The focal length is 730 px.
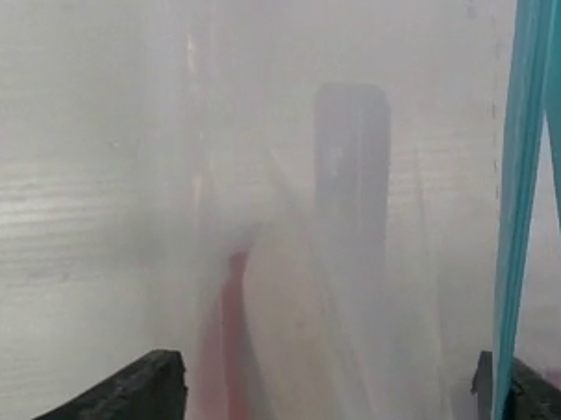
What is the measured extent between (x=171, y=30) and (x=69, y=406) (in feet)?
0.696

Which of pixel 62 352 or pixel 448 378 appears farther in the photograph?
pixel 448 378

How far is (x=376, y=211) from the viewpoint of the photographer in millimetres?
310

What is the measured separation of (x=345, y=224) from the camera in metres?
0.307

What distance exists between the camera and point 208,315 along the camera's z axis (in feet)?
0.964

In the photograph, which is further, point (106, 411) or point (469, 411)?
point (469, 411)

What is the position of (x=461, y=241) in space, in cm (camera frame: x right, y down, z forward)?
(8.1, 1.4, 31.6)

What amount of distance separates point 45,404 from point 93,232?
2.71 inches

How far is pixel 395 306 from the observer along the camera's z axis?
309 millimetres

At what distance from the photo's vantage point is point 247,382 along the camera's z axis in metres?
0.292

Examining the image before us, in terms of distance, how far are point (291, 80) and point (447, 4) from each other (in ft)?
0.257

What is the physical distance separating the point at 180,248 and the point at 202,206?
1.9cm

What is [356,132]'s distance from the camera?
1.017 feet

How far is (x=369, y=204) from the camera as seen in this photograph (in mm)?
309

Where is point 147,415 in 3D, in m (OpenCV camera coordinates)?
(-0.023, 0.036, 0.126)

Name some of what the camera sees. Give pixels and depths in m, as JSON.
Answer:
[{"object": "bag", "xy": [352, 261], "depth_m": 0.307}, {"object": "zipper", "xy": [552, 111], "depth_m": 0.117}]

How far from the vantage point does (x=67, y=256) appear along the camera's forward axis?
0.287 m

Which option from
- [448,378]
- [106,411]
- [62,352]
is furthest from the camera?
[448,378]
